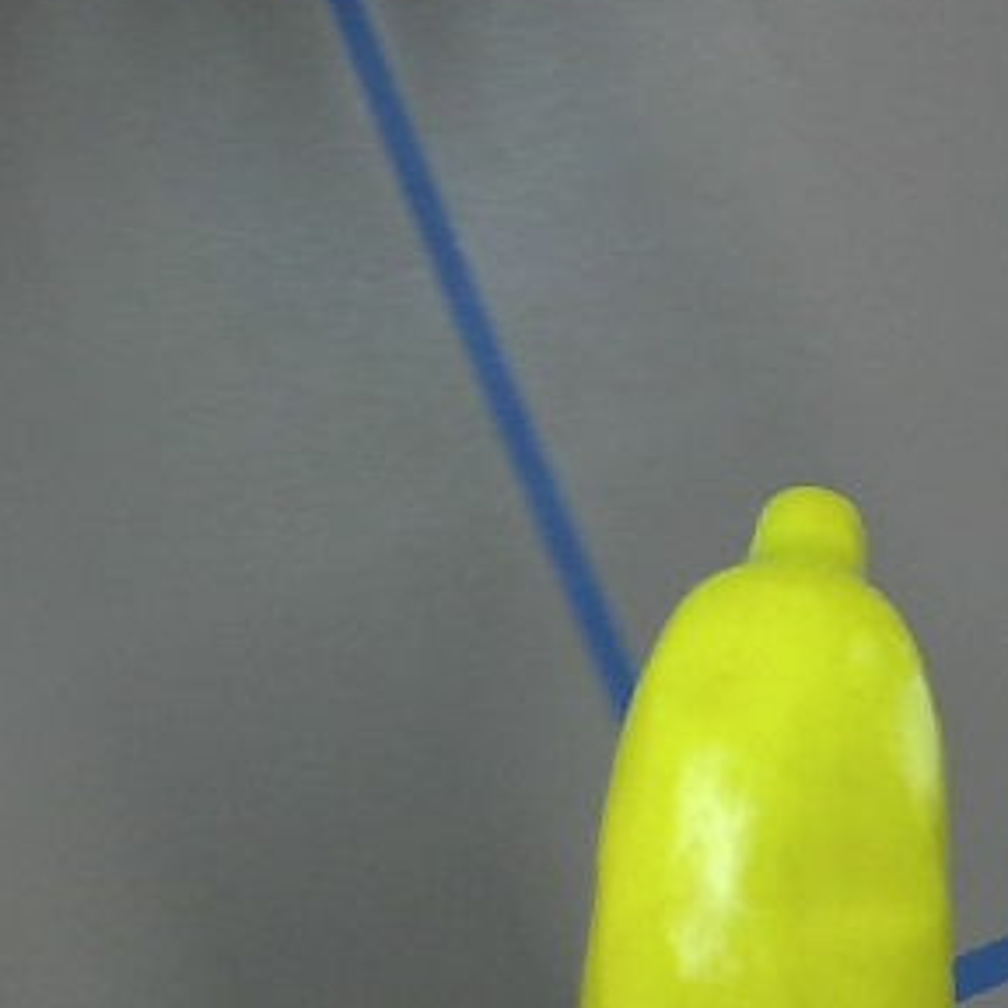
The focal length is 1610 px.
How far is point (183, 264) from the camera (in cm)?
49.9
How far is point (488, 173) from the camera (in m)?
0.495
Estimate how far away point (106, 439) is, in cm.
48.6
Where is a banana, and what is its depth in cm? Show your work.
Pixel: (768, 953)
Endpoints: (603, 832), (946, 832)
Span in the image = 946 - 603 = 343 px
Real span ≈ 3.0 cm
Depth = focal length · real span / span in the image = 1610 · 3.0 / 343 = 14.1 cm
